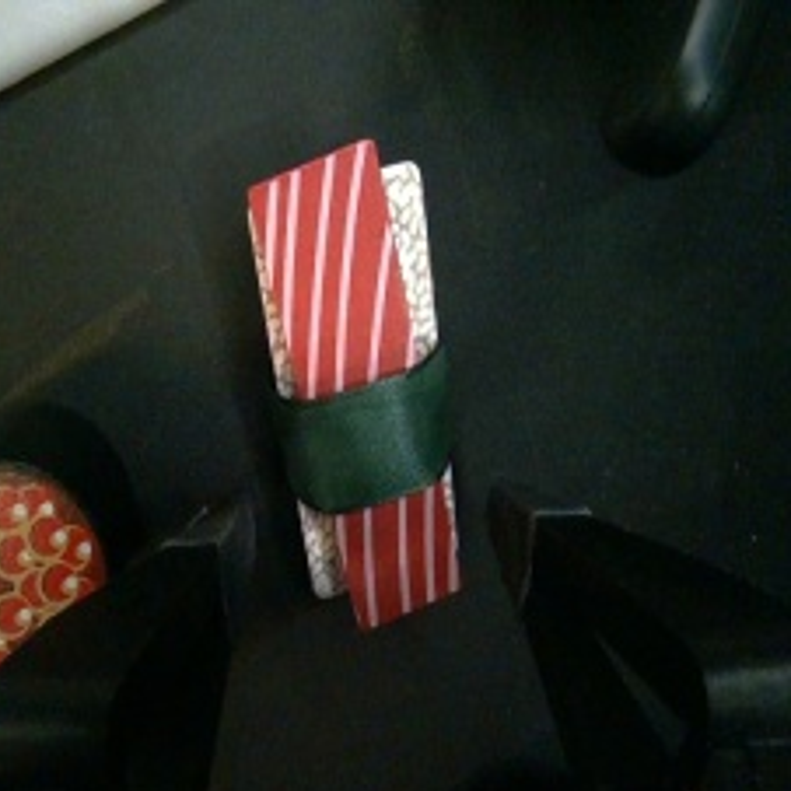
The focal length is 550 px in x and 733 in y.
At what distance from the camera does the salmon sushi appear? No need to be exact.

Approximately 0.11 m

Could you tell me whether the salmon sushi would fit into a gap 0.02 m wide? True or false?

False

